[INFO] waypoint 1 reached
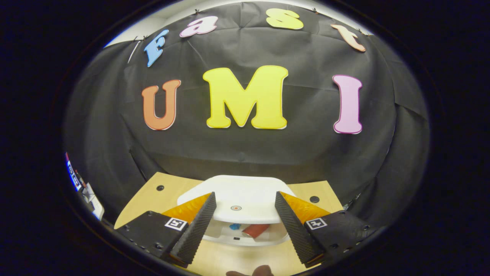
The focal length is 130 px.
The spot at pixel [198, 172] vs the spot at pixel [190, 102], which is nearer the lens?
The spot at pixel [190, 102]

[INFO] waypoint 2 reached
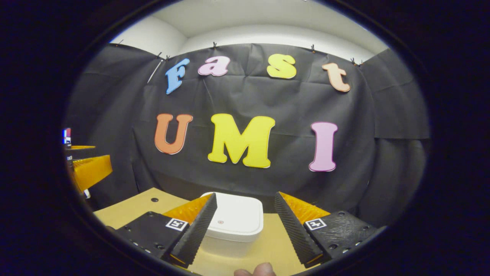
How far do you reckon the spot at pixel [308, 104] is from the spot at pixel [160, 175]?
41.2 in

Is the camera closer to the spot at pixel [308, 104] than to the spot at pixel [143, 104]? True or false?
True

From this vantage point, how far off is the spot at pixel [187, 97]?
26.6 in

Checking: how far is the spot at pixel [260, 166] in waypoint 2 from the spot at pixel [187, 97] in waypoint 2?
25.1 in

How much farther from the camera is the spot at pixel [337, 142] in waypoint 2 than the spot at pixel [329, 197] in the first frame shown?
2.8 in

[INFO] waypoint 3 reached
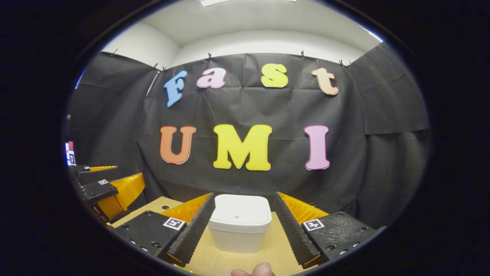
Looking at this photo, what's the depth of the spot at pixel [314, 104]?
24.8 in

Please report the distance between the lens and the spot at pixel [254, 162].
27.0 in

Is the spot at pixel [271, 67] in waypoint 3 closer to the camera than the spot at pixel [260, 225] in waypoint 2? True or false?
False

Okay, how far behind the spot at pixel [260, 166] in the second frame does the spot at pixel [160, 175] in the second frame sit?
4.0 in

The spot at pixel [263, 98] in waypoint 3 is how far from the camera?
27.2 in

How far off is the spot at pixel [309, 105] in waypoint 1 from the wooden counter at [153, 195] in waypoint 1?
34.5 in

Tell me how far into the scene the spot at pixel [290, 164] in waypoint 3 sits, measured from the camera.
25.8 in

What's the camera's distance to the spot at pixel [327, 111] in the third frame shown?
24.0 in

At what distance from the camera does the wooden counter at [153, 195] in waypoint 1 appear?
19.6 in

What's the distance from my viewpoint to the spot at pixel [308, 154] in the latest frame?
25.1 in

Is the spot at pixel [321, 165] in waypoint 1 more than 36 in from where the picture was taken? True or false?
False

